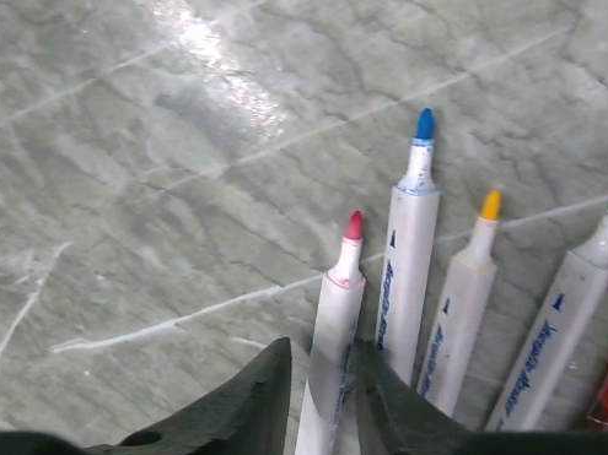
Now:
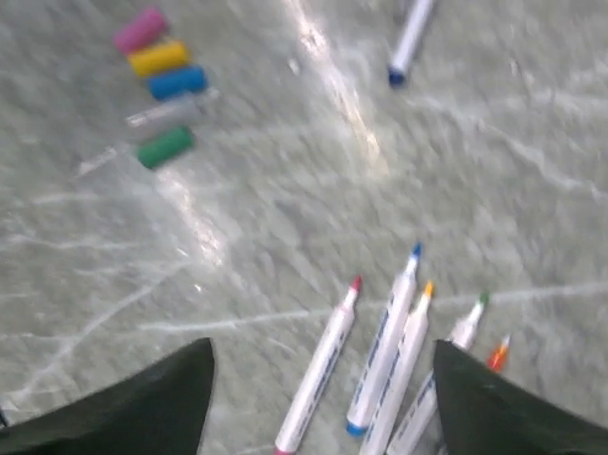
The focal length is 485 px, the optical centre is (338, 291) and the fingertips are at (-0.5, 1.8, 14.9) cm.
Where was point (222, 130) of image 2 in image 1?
out of view
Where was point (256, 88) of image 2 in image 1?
out of view
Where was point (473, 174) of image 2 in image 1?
out of view
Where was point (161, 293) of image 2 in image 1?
[55, 298]
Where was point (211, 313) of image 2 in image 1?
[135, 314]
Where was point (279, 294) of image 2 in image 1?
[224, 266]
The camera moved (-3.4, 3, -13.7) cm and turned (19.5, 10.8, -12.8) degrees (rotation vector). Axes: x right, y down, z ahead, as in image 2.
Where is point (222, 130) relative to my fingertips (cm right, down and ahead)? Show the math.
Same point in image 1: out of view, so can't triangulate
Estimated depth ≈ 27.4 cm
Right of the camera = (x − centre x) × depth / focal length = (222 − 338) × 27.4 / 485 = -6.6 cm
Down from the camera = (y − centre y) × depth / focal length = (130 − 291) × 27.4 / 485 = -9.1 cm
From the fingertips = (right, down, depth) − fingertips = (-6.6, -9.1, 27.4) − (-0.5, 1.8, 14.9) = (-6.1, -10.9, 12.5) cm
Between the fingers? no
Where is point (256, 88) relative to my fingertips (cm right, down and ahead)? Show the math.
Same point in image 1: out of view, so can't triangulate
Estimated depth ≈ 27.1 cm
Right of the camera = (x − centre x) × depth / focal length = (256 − 338) × 27.1 / 485 = -4.6 cm
Down from the camera = (y − centre y) × depth / focal length = (88 − 291) × 27.1 / 485 = -11.3 cm
From the fingertips = (right, down, depth) − fingertips = (-4.6, -11.3, 27.1) − (-0.5, 1.8, 14.9) = (-4.1, -13.1, 12.2) cm
Between the fingers? no
